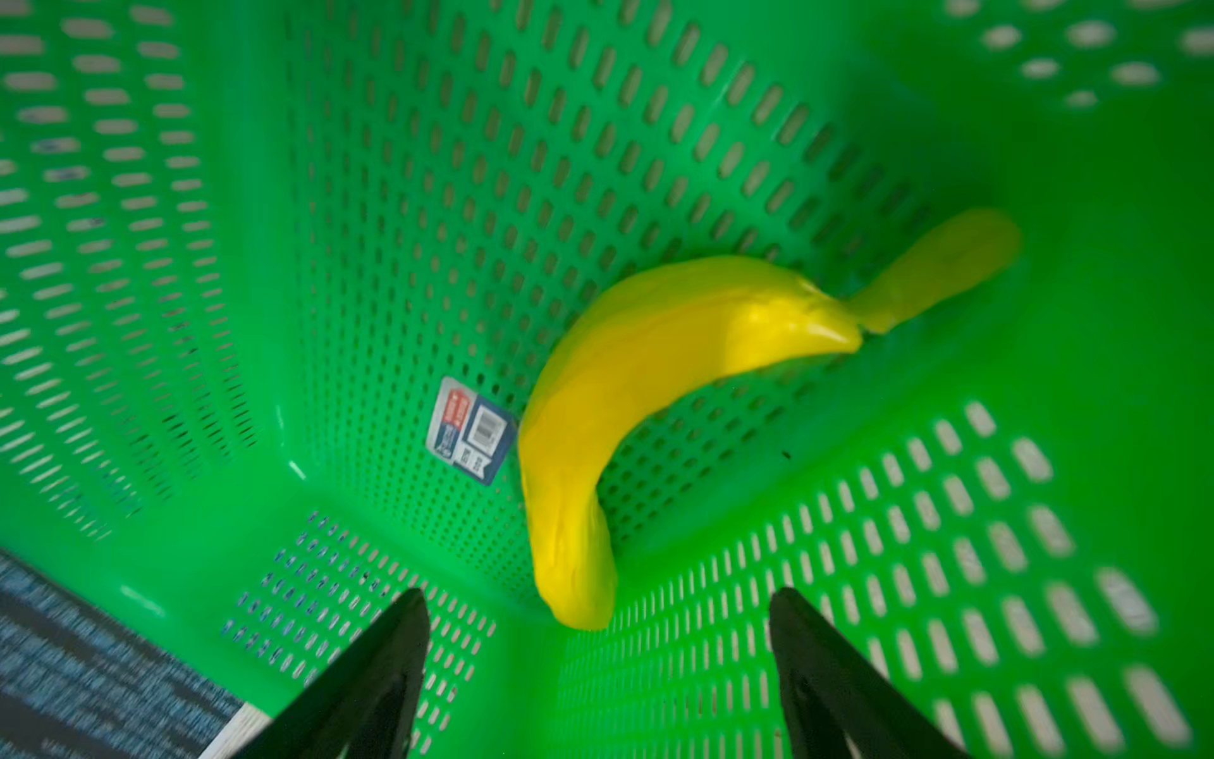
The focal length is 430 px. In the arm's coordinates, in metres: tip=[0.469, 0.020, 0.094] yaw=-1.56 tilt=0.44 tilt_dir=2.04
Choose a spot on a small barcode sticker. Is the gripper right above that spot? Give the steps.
Small barcode sticker: pixel (470, 431)
Going straight down, the gripper lands at: (683, 408)
Gap right in the picture: about -0.092 m
Gap up in the picture: about -0.039 m
Picture right, in the arm's axes = (cos(yaw), sin(yaw)) = (cos(-1.56), sin(-1.56)) = (0.011, -1.000)
Picture up, in the arm's axes = (-sin(yaw), cos(yaw)) = (1.000, 0.011)
Move = gap right * picture right + gap up * picture up = -0.092 * (0.011, -1.000) + (-0.039) * (1.000, 0.011) = (-0.040, 0.092) m
New position = tip + move = (0.469, 0.020) + (-0.040, 0.092) = (0.429, 0.112) m
Distance to move = sqrt((-0.040)^2 + 0.092^2) = 0.100 m
Lined up (within 0.02 m)? 0.100 >= 0.02, so no
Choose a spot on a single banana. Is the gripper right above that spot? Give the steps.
Single banana: pixel (656, 367)
Going straight down, the gripper lands at: (683, 408)
Gap right in the picture: about -0.005 m
Gap up in the picture: about 0.029 m
Picture right, in the arm's axes = (cos(yaw), sin(yaw)) = (cos(-1.56), sin(-1.56)) = (0.011, -1.000)
Picture up, in the arm's axes = (-sin(yaw), cos(yaw)) = (1.000, 0.011)
Move = gap right * picture right + gap up * picture up = -0.005 * (0.011, -1.000) + 0.029 * (1.000, 0.011) = (0.029, 0.005) m
New position = tip + move = (0.469, 0.020) + (0.029, 0.005) = (0.498, 0.025) m
Distance to move = sqrt(0.029^2 + 0.005^2) = 0.029 m
Lined up (within 0.02 m)? 0.029 >= 0.02, so no
